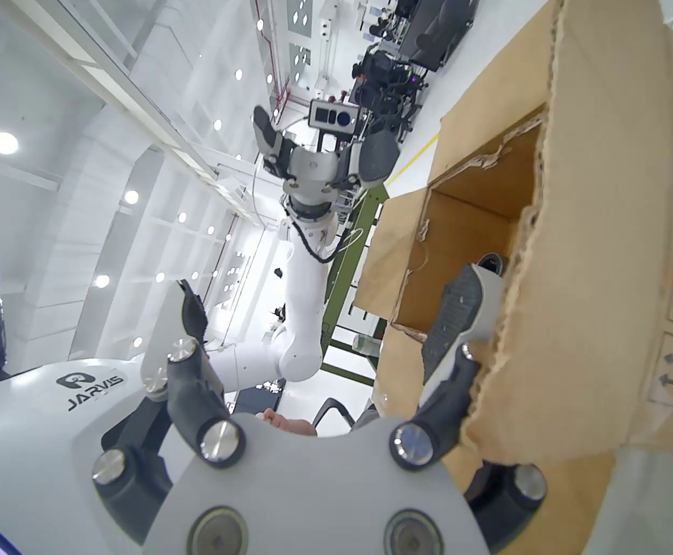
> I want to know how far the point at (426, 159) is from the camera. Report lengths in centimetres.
269.4 cm
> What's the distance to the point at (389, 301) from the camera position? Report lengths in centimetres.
43.3 cm
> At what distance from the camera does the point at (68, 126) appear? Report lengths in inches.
118.1 in
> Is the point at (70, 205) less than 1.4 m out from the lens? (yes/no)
no
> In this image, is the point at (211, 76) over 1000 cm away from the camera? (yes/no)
no
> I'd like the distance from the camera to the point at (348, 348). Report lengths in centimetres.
128.0 cm
